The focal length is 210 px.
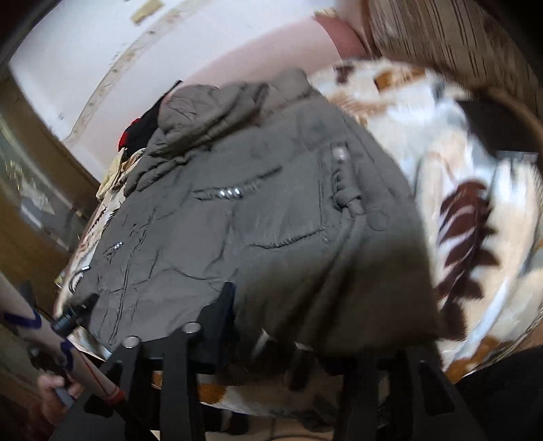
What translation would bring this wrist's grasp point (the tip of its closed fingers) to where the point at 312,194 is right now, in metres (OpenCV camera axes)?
(0.027, -0.062, 0.001)

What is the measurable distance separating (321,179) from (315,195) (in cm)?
1.5

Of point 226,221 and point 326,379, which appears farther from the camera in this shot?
point 226,221

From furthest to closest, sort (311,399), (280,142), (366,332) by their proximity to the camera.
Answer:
(280,142) → (311,399) → (366,332)

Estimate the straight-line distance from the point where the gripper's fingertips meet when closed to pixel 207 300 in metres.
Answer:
0.04

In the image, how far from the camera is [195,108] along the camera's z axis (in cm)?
33.0

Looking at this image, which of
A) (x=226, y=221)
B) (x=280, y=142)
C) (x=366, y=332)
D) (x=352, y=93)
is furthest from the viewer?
(x=352, y=93)

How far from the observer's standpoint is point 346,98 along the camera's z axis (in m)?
0.28

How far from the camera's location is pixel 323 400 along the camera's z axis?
93mm

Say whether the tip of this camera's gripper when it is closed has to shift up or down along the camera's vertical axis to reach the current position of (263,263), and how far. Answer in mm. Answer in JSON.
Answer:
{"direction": "up", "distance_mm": 19}

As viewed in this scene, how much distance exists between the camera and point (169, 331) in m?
0.12

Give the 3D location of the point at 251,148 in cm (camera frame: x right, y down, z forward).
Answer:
(-2.1, -10.4, 24.1)

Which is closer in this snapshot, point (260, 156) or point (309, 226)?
point (309, 226)

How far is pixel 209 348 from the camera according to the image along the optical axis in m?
0.06

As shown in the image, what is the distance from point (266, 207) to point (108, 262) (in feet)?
0.95

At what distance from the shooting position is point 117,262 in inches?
9.41

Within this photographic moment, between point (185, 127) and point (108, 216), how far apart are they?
0.42m

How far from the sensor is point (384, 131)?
7.18 inches

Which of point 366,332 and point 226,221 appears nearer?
point 366,332

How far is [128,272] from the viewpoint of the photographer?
197mm

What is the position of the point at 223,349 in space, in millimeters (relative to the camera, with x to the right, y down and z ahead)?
(-17, 43, 68)

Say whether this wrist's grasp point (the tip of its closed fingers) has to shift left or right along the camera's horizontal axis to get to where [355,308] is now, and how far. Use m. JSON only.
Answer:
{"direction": "right", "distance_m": 0.035}

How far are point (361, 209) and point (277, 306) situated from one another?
0.215 feet

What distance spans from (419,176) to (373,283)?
95mm

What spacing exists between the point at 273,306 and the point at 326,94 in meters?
0.39

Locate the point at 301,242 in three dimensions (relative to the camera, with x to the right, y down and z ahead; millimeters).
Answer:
(18, 5, 112)

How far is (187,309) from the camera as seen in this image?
13.0cm
